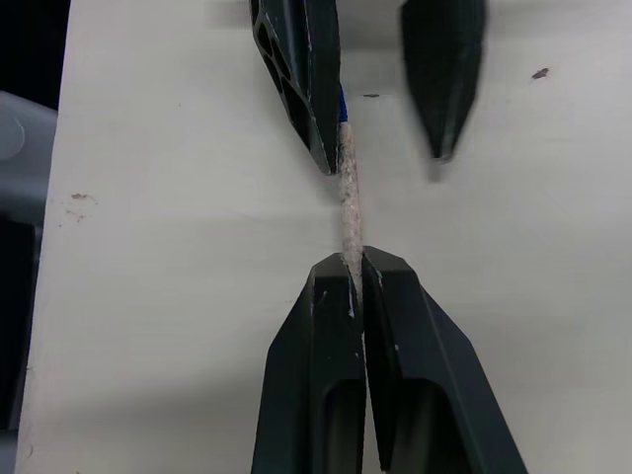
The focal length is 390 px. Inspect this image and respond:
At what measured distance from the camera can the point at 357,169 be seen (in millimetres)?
118

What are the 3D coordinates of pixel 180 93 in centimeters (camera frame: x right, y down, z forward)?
(-4.5, -4.7, 12.6)

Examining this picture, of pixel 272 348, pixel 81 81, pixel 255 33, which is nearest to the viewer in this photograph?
pixel 272 348

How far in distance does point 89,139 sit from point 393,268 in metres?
0.10

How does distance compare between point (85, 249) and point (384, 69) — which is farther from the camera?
point (384, 69)

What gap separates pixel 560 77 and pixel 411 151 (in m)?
0.07

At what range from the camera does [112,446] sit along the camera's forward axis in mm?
92

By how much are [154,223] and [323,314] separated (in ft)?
0.22

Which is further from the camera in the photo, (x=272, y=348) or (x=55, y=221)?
(x=55, y=221)

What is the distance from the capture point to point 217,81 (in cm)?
12.8

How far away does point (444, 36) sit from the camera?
0.345 feet

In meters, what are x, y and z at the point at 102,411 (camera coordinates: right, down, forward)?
(-0.053, 0.044, 0.094)

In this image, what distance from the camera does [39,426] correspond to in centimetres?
9.2

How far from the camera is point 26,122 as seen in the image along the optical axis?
0.919 ft

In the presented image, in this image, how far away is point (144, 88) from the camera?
12.7cm

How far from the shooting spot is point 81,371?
3.81 inches

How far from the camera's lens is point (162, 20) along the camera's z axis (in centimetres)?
13.8

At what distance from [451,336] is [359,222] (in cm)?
5.0

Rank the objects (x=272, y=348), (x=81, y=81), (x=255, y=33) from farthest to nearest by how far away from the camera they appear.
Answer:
(x=81, y=81), (x=255, y=33), (x=272, y=348)

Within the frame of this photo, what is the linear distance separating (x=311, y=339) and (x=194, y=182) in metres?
0.07

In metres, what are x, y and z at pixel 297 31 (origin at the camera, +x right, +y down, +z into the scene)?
(-0.004, -0.049, 0.092)

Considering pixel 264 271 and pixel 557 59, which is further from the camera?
pixel 557 59

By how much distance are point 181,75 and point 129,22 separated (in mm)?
32
